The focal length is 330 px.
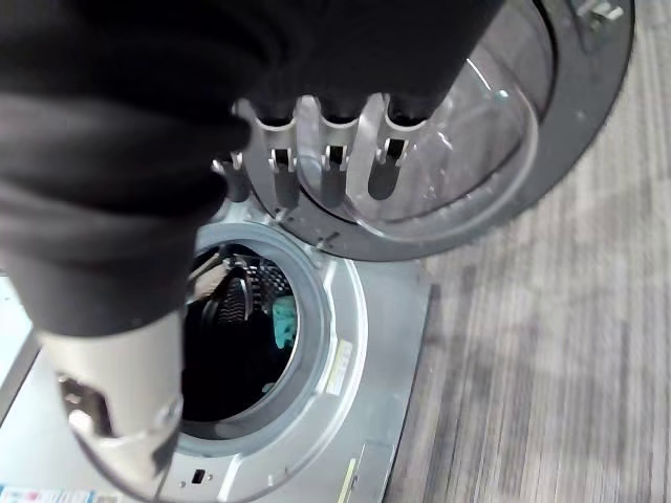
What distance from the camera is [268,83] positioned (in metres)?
0.072

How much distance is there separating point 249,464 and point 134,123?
0.594 meters

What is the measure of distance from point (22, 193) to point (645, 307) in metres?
0.795

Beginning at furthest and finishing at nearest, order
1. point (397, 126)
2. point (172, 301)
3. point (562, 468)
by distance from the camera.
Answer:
point (562, 468)
point (397, 126)
point (172, 301)

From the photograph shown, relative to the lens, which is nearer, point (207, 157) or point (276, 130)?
point (207, 157)

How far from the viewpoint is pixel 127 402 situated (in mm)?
85

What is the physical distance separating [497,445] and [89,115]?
79.9 cm

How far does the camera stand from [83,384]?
7.8 cm

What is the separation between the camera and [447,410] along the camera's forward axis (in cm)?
74.6

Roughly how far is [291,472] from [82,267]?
0.595m

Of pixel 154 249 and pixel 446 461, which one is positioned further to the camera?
pixel 446 461

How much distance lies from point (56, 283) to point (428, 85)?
0.310 ft

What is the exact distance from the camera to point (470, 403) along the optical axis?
71.9 centimetres

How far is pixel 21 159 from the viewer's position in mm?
49

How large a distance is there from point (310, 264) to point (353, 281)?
90 mm

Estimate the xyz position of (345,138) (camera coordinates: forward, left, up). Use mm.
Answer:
(157, -8, 63)

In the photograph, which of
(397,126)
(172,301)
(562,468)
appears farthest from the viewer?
(562,468)

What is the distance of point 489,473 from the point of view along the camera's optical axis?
64.1cm

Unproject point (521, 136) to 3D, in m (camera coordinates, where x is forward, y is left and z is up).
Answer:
(0.233, -0.137, 0.094)

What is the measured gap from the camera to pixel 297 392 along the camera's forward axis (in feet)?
2.029

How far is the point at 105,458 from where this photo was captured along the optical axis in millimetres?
94

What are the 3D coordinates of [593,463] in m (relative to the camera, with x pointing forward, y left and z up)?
(0.538, -0.438, -0.319)

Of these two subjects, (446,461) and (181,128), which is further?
(446,461)
